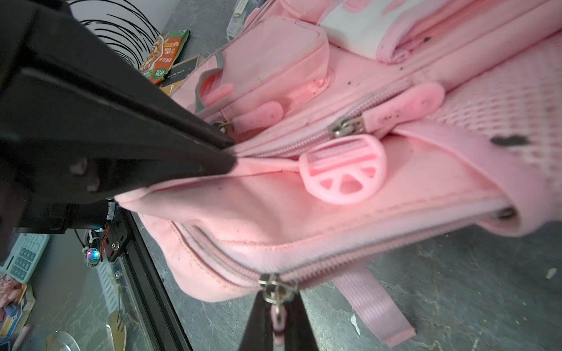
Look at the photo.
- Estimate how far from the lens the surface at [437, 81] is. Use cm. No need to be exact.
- Somewhere near 8 cm.
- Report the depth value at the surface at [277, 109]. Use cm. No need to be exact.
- Around 13 cm.
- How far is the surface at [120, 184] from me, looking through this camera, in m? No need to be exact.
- About 0.10 m.
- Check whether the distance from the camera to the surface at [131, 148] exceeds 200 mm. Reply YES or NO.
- NO
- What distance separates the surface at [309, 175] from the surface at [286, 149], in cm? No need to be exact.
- 2 cm or so.
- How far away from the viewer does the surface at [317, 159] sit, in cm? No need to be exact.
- Roughly 9 cm from the viewpoint.
